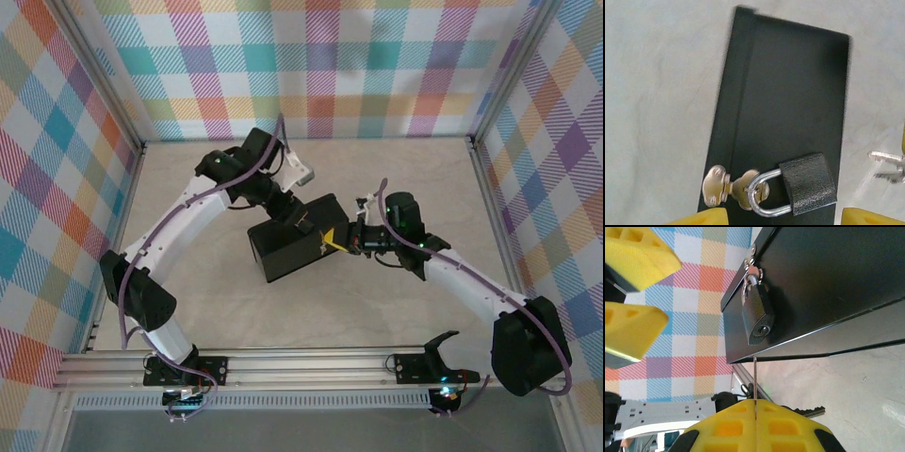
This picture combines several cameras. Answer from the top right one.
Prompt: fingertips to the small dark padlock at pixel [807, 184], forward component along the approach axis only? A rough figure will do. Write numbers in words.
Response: Five centimetres

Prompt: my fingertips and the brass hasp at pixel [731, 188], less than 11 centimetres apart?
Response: Yes

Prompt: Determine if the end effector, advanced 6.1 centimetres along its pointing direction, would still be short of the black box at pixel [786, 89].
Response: Yes

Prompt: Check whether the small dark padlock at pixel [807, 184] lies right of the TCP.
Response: Yes

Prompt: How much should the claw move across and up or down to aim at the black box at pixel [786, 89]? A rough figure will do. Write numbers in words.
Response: Right by zero centimetres and up by two centimetres

